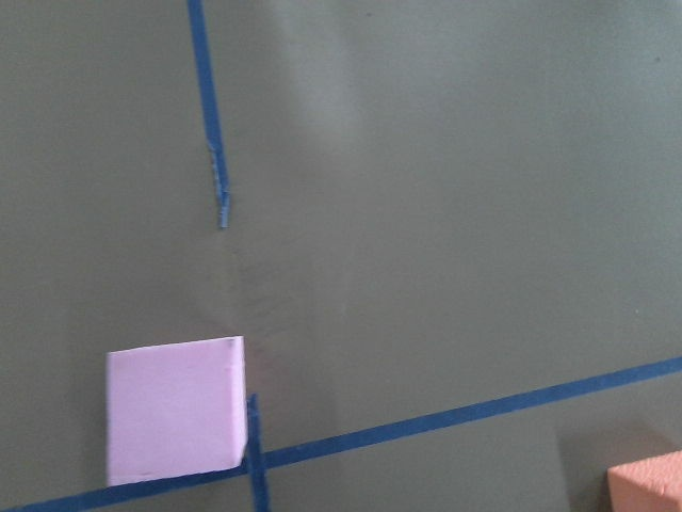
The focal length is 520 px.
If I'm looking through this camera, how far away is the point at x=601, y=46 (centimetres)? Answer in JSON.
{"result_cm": 38.2}
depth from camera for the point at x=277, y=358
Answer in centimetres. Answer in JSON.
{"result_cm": 31.6}
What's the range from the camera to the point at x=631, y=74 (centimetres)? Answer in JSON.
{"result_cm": 38.1}
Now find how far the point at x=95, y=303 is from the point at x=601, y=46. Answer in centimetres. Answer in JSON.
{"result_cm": 38.6}
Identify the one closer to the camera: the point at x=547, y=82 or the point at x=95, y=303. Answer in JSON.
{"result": "point at x=95, y=303"}
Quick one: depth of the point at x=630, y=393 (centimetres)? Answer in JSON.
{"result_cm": 34.1}
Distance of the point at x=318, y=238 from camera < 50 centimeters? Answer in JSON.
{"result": true}
